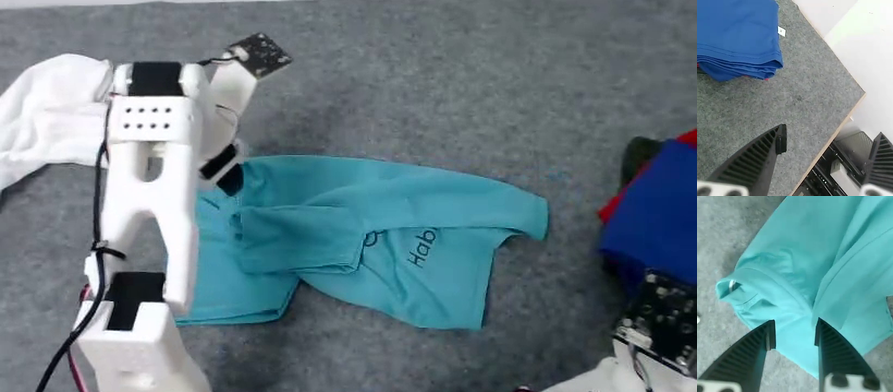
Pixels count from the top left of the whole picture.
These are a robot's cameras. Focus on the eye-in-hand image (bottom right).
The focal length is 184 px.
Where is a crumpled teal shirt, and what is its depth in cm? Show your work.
Position in the image: (819, 257)
Endpoints: (772, 213), (887, 305)
Span in pixels = √((887 - 772)² + (305 - 213)²) = 147 px
Physical span ≈ 15.3 cm
Distance = focal length × physical span / span in pixels = 184 × 15.3 / 147 = 19.2 cm
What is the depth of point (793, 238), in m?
0.185
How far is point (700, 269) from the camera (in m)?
0.203
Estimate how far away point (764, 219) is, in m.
0.182
